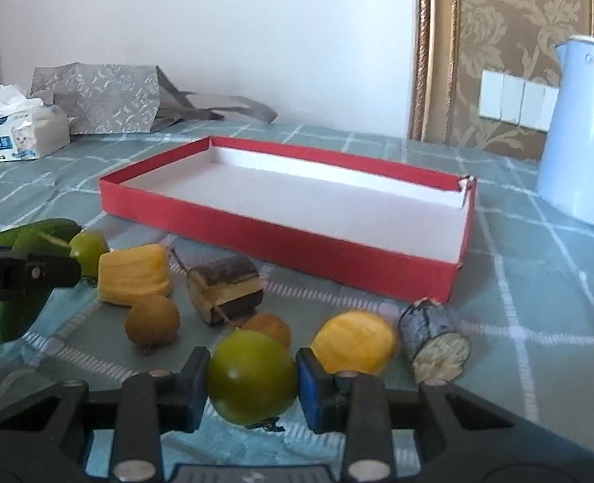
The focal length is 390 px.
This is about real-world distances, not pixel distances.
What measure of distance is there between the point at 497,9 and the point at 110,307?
76.5 cm

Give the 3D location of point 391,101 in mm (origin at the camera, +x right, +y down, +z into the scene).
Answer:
(205, -294, 794)

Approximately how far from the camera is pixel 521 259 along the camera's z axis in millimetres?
315

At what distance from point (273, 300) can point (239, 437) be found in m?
0.10

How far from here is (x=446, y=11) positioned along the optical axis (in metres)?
0.60

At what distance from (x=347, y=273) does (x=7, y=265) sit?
198 mm

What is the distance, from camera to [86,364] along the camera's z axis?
188 mm

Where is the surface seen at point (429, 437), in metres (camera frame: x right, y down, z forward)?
(0.028, 0.040, 0.073)

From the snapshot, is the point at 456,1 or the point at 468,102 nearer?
the point at 456,1

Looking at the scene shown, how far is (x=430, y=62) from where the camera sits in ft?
2.13

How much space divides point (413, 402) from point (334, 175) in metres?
0.36

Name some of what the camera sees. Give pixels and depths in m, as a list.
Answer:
- round green fruit (253, 385): 0.117 m

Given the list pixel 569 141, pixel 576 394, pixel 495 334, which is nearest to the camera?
pixel 576 394

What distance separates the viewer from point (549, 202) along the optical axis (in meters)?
0.45

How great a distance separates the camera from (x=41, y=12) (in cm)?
84.7

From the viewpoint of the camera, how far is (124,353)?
20.0 centimetres

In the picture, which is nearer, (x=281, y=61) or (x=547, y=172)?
(x=547, y=172)

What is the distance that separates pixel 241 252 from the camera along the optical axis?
0.29m
